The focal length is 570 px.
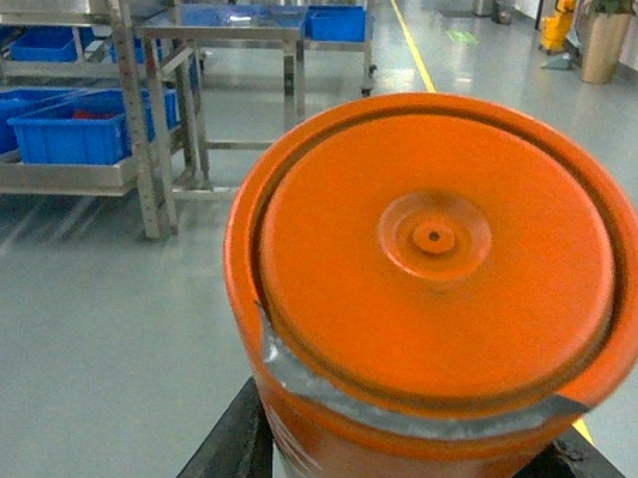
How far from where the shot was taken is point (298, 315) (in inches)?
2.45

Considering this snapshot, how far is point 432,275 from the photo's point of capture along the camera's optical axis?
0.064 m

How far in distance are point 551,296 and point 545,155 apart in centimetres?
1.7

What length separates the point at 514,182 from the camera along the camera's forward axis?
0.218 feet

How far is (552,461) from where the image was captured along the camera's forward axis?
0.243ft

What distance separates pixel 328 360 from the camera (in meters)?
0.061

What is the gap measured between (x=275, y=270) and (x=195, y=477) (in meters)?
0.028

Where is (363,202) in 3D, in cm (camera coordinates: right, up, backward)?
(0.5, 0.4, -6.6)

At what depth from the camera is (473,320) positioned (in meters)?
0.062

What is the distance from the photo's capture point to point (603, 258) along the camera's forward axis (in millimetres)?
63

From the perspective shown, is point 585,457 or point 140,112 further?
point 140,112

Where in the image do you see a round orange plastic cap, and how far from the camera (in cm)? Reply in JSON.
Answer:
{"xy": [429, 313], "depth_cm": 6.3}

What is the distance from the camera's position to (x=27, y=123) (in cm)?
187.7

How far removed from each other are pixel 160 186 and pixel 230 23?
724 millimetres

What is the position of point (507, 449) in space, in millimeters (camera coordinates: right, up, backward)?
(20, -23, -60)

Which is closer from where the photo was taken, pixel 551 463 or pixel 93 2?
pixel 551 463

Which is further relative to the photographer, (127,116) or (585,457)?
(127,116)
